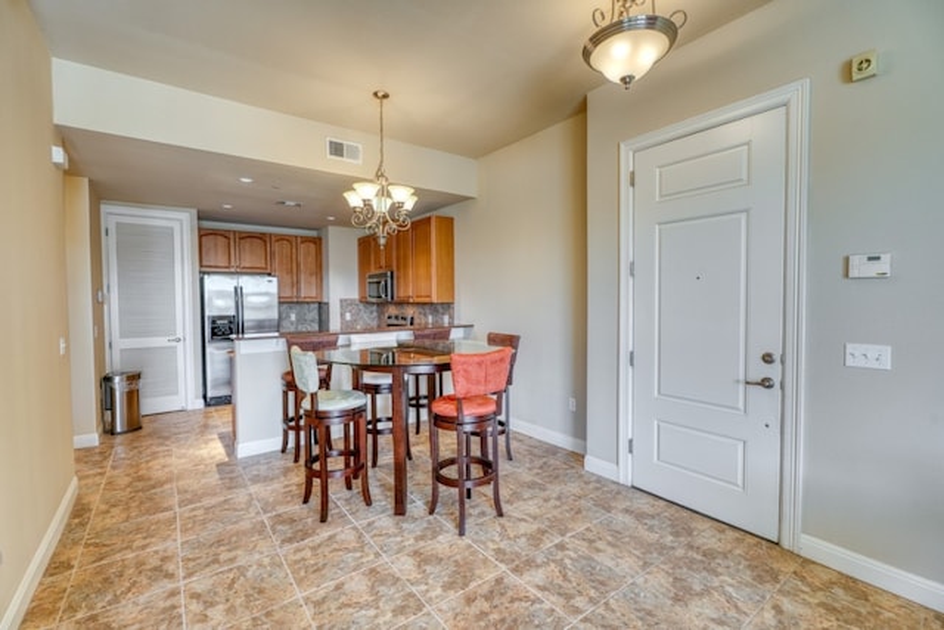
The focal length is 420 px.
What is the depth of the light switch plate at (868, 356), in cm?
196.7
